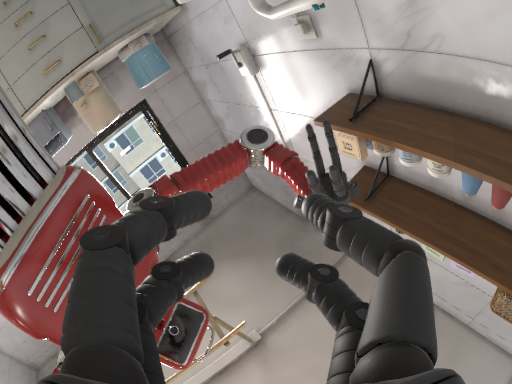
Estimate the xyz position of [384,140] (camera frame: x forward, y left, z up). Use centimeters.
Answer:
(53.1, -29.9, 12.0)

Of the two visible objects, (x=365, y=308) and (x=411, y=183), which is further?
(x=411, y=183)

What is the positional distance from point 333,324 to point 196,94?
2.078m

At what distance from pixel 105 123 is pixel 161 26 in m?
0.749

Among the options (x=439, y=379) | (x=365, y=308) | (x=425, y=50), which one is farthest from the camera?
(x=425, y=50)

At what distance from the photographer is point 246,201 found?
245.3cm

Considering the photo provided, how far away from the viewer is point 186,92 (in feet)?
6.136

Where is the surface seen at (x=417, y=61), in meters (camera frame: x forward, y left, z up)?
(0.481, -0.399, 0.323)

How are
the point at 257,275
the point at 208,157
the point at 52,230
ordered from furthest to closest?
the point at 257,275 → the point at 208,157 → the point at 52,230

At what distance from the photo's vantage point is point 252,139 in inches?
26.81

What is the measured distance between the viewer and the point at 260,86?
3.792 ft

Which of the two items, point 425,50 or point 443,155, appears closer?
point 443,155

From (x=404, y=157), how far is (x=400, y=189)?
294 mm

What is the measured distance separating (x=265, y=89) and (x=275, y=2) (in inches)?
19.30

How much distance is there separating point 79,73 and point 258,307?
5.872 ft

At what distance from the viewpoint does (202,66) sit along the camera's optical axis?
1.531 meters

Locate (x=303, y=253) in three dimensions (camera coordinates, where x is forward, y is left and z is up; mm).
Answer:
(1769, -342, -443)

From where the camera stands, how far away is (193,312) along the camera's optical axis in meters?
0.562

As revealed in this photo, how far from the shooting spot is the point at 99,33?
0.941 m

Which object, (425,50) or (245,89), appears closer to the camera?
(425,50)

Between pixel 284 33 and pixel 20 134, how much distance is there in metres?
0.844

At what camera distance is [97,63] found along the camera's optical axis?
113.6 centimetres

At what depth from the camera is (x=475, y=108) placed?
42.1 centimetres
